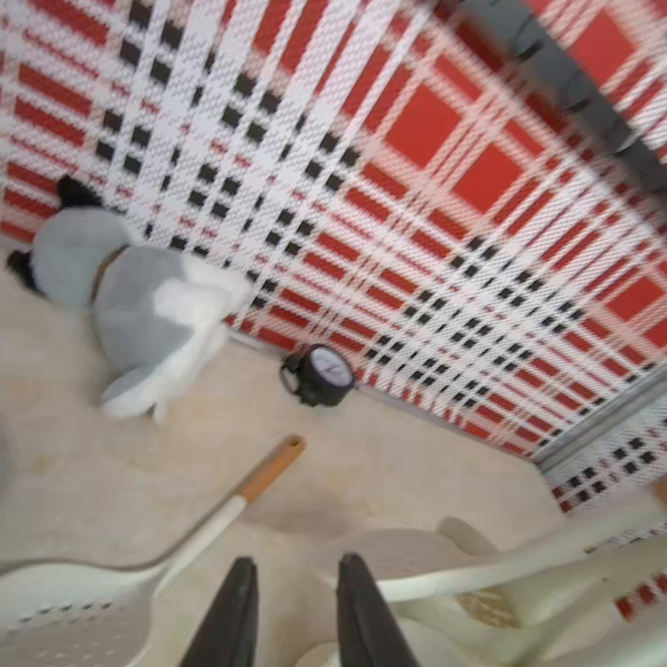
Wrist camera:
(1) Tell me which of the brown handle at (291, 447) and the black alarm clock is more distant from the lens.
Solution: black alarm clock
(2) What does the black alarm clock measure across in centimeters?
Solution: 9.6
